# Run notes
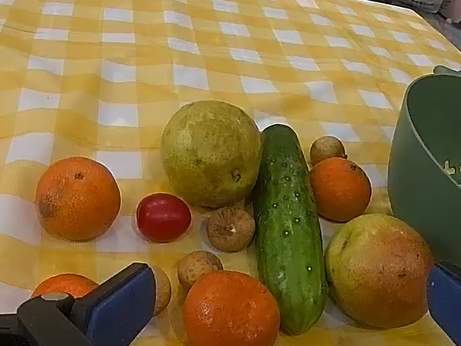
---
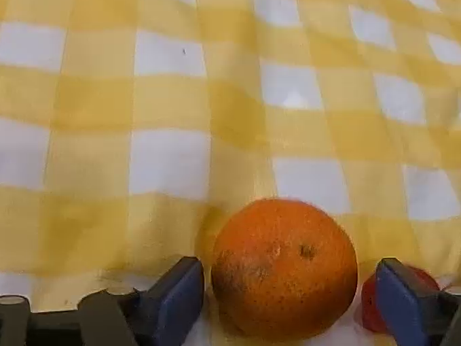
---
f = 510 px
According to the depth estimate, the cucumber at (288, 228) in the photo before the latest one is 28 cm from the camera.
